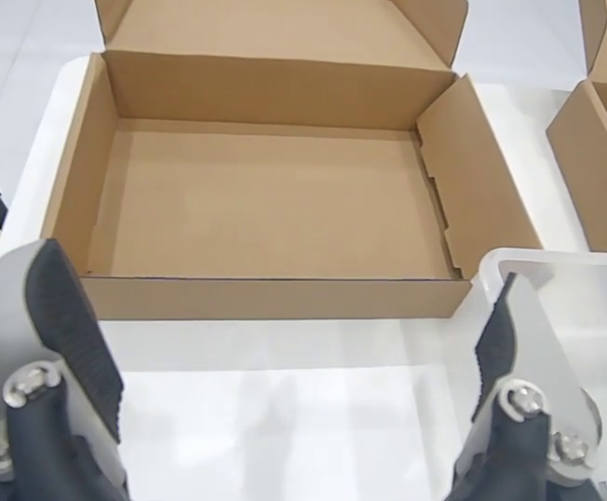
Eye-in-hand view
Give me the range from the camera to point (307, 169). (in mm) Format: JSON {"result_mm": 412}
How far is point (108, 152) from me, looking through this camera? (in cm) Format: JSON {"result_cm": 38}
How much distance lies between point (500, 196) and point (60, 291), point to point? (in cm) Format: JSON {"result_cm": 32}
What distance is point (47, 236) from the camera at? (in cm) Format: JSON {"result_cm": 25}
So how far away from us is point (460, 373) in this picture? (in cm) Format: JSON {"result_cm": 32}
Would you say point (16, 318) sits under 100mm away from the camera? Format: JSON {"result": true}
